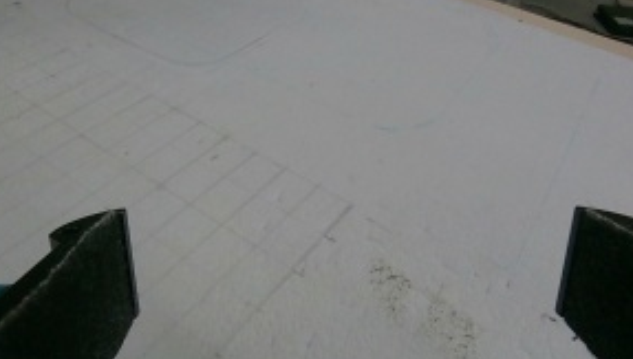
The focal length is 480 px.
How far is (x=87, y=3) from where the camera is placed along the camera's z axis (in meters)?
0.35

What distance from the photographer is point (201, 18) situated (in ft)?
1.14

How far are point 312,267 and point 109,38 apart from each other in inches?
8.77

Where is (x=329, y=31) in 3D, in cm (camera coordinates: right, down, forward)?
(0.9, -10.5, 35.1)

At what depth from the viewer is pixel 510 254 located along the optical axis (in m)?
0.22

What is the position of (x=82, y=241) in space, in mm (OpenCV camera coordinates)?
(-37, 10, 73)

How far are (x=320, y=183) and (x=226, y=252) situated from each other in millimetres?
61

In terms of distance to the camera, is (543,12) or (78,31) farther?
(543,12)

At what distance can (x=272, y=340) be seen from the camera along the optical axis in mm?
174

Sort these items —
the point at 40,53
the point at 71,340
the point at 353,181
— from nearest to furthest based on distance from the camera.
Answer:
the point at 71,340
the point at 353,181
the point at 40,53

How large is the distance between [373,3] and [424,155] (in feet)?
0.60

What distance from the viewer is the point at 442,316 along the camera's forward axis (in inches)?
7.47

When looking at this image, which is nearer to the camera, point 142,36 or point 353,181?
point 353,181

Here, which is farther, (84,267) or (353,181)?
(353,181)

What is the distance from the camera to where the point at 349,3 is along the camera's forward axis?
39.0 cm

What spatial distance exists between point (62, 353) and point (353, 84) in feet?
0.86

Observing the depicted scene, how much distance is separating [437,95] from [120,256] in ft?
0.83

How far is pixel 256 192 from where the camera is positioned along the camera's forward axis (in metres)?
0.23

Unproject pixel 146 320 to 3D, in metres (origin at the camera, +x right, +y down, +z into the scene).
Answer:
(-0.064, 0.053, 0.174)

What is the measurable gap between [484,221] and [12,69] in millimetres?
280

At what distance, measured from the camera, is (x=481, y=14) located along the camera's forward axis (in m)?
0.40

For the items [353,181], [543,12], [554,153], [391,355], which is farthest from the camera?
[543,12]

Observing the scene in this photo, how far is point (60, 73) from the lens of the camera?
284mm
